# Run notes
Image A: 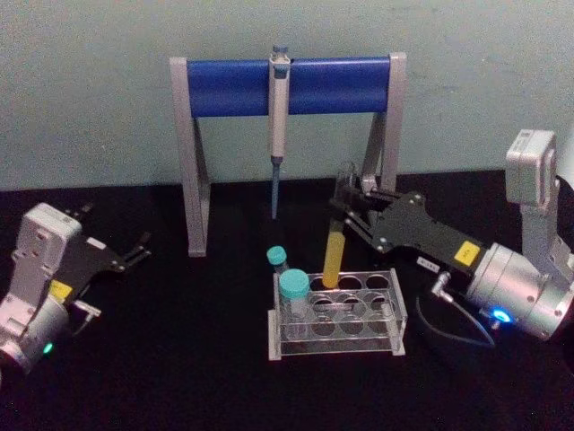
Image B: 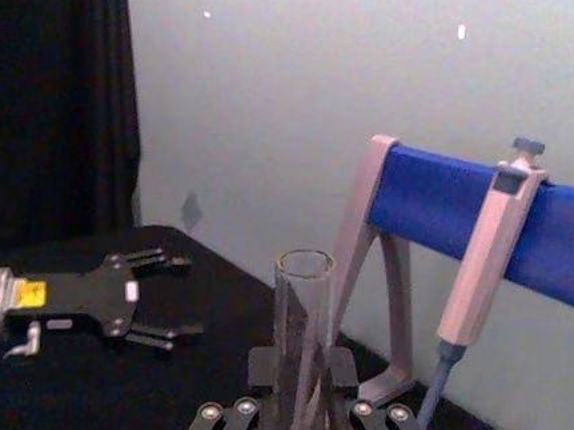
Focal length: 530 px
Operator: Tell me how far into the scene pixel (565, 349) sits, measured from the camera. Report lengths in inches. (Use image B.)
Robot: Depth: 17.7 inches.
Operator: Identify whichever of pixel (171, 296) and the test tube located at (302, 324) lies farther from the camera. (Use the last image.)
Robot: Pixel (171, 296) is further.
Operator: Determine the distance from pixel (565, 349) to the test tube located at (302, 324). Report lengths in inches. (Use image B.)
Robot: That's roughly 15.6 inches.
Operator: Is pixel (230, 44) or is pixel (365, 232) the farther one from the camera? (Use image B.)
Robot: Pixel (230, 44) is farther.
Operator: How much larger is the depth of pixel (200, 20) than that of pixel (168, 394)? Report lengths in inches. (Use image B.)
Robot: About 10.8 inches.
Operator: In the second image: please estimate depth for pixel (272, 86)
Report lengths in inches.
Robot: 27.2 inches.
